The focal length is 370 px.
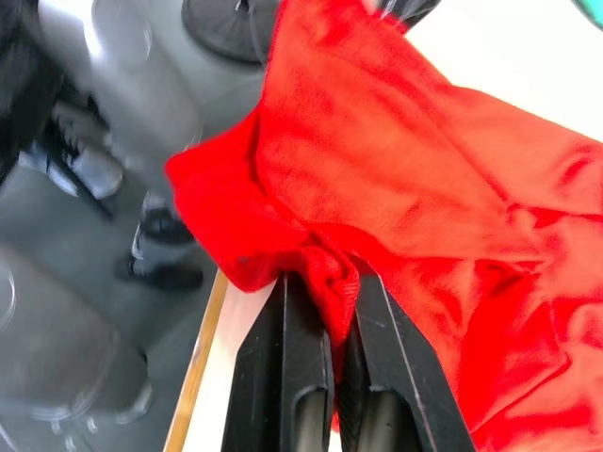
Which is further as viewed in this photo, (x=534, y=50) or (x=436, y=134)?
(x=534, y=50)

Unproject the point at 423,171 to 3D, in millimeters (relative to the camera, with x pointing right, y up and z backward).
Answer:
(45, 20, -136)

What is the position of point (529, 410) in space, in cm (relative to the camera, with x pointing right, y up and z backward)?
(8.7, -7.0, -13.8)

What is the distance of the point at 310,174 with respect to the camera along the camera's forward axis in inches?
4.30

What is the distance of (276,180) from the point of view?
105 millimetres

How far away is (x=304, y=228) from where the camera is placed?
0.087 meters

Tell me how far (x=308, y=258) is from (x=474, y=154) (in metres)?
0.120

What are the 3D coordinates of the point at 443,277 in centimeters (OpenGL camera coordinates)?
(4.9, -1.8, -12.6)

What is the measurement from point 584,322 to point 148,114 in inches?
13.97

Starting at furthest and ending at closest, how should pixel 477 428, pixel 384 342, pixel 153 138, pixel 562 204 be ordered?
pixel 153 138, pixel 562 204, pixel 477 428, pixel 384 342

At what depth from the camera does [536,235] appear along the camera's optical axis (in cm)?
16.2

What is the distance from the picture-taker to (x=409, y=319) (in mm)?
69

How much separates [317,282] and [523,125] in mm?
171

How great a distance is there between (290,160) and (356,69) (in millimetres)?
54

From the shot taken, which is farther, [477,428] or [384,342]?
[477,428]

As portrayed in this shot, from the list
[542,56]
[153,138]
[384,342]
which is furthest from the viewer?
[153,138]

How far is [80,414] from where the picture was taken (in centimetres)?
31.2

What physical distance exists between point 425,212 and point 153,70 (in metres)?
0.300

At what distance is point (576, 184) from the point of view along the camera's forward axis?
18.3 cm

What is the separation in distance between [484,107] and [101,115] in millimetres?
344

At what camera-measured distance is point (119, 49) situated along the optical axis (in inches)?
11.78

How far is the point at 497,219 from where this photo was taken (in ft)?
0.491

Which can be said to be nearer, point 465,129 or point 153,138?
point 465,129
